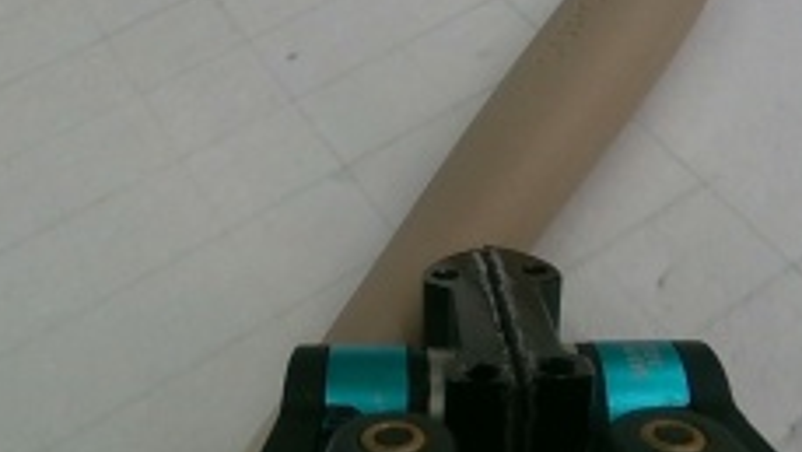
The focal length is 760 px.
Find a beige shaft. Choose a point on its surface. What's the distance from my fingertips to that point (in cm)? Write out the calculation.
Where the fingertips would meet: pixel (465, 334), depth ≈ 11.2 cm
Beige shaft: pixel (583, 71), depth ≈ 11.3 cm
Forward = object depth − fingertip depth = 11.3 − 11.2 = 0.1 cm
Right of the fingertips ≈ 1.8 cm
Down from the fingertips ≈ -3.9 cm
Straight-line distance = √(forward² + right² + down²) = √(0.1² + 1.8² + (-3.9)²) = 4.3 cm
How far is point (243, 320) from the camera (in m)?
0.121
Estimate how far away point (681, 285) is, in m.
0.118
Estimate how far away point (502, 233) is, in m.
0.105
